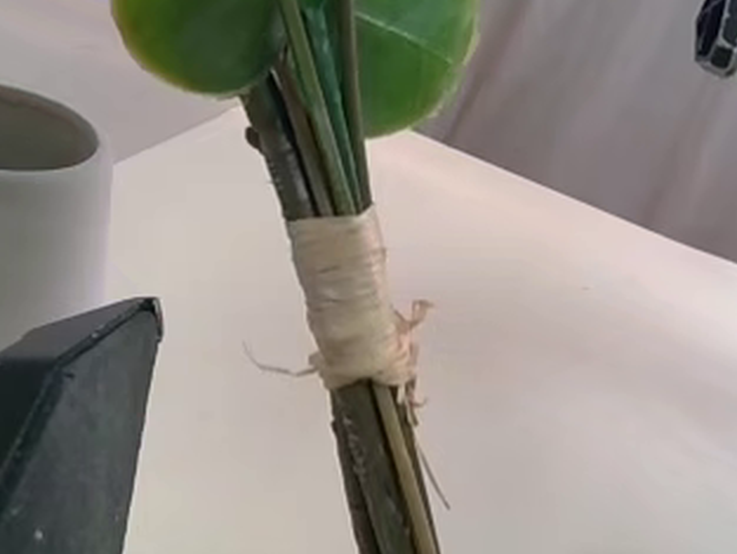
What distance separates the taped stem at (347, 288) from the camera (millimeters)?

124 mm

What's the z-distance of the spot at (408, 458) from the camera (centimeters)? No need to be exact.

12 cm

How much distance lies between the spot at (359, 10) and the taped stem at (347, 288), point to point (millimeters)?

36 mm

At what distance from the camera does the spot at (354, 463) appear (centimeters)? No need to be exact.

13 cm

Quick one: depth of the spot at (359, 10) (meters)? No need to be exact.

0.12 m

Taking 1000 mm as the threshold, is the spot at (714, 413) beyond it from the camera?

no

